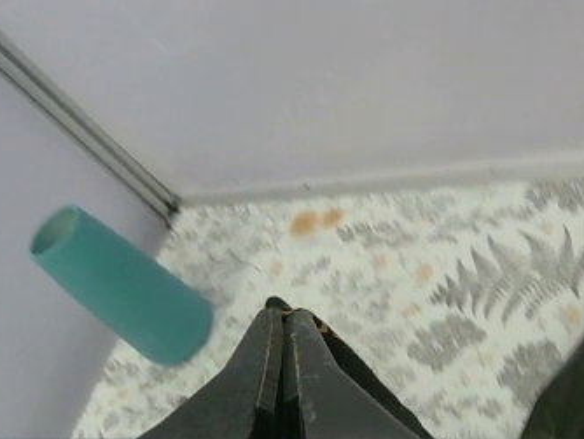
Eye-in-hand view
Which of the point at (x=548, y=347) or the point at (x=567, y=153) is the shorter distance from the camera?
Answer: point at (x=548, y=347)
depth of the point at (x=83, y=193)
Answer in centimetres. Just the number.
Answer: 95.0
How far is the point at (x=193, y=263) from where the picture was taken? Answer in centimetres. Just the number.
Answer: 91.1
